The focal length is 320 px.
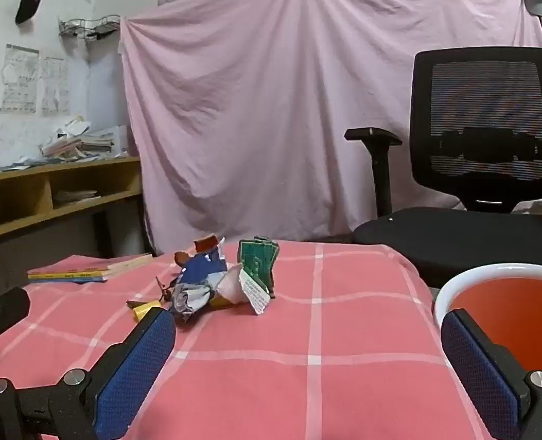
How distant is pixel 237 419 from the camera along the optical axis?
167 millimetres

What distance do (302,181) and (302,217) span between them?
0.136m

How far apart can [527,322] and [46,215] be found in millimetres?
1138

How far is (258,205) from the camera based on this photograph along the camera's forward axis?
121.7cm

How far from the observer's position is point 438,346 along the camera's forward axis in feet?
0.703

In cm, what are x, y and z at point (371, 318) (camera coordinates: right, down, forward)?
(8.7, 8.7, 25.9)

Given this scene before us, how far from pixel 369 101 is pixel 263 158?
17.69 inches

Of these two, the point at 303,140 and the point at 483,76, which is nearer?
the point at 483,76

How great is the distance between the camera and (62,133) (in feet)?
3.604

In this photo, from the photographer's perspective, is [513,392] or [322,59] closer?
[513,392]

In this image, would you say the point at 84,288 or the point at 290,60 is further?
the point at 290,60

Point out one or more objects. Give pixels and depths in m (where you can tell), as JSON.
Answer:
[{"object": "white-rimmed red plastic bucket", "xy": [540, 327], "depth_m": 0.325}, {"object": "black mesh-backed office chair", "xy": [484, 162]}]

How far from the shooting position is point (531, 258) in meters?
0.376

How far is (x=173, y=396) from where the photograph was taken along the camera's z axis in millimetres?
183

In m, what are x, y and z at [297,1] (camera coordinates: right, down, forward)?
(0.082, -0.862, 1.030)

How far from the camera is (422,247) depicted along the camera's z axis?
20.33 inches

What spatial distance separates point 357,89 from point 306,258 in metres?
0.873

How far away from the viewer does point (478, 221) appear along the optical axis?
0.611 metres
